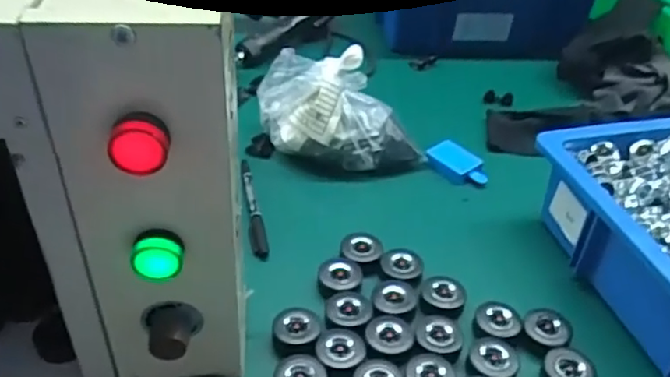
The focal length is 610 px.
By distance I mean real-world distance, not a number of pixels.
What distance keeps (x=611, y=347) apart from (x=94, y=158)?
0.412m

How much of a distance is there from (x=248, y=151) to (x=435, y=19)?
345 mm

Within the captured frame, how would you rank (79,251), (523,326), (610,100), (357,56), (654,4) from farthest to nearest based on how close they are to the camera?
(654,4), (610,100), (357,56), (523,326), (79,251)

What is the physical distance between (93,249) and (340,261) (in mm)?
225

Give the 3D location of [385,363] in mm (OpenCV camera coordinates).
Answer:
(37, 128, 449)

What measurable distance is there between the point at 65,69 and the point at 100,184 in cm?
6.7

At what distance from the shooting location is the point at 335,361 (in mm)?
451

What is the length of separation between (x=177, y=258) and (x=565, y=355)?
0.297 metres

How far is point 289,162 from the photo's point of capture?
658 mm

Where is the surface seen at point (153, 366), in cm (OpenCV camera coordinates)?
(-12.6, 12.4, 42.7)

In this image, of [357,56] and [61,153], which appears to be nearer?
[61,153]

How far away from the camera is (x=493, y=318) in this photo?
0.485 metres

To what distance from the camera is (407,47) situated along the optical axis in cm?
84.5

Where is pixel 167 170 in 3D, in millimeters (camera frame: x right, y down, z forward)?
(-87, -9, 316)

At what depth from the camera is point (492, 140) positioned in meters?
0.704

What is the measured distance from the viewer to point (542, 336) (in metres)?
0.473

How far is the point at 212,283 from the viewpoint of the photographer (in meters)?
0.367

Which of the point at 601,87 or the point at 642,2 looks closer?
the point at 601,87

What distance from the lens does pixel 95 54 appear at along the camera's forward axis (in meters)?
0.275

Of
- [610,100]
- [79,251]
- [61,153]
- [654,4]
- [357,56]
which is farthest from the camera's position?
[654,4]

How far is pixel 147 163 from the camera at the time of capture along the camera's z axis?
0.299 metres

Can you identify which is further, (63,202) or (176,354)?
(176,354)

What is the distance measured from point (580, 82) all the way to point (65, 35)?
0.690 meters
